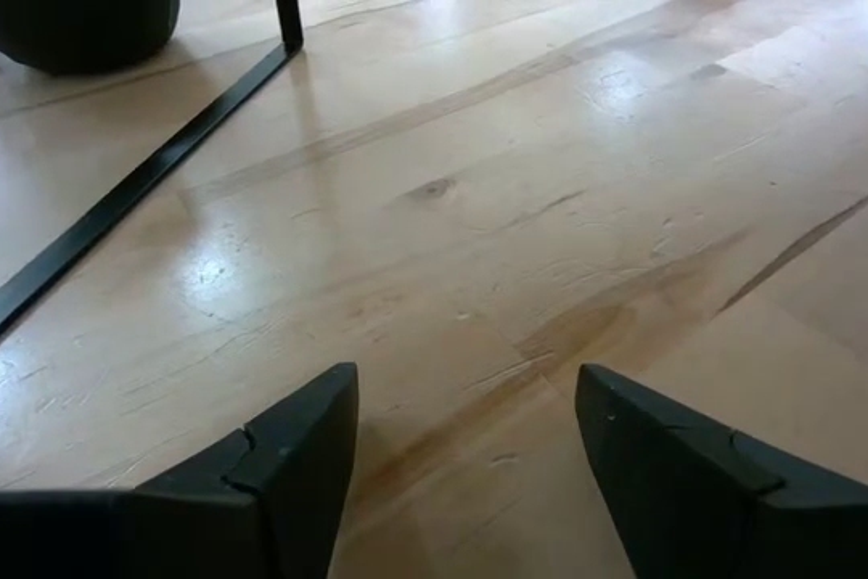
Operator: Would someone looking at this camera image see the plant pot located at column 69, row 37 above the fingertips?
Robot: Yes.
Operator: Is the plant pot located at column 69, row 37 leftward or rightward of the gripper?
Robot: Left, no doubt.
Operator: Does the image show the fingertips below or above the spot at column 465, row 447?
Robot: The fingertips appear above the spot at column 465, row 447 in the image.
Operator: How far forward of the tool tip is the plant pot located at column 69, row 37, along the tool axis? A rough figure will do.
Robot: 13 centimeters ahead.
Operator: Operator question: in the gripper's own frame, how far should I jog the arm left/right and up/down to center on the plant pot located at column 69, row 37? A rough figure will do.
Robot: The gripper should go 15 centimeters left and 8 centimeters up.
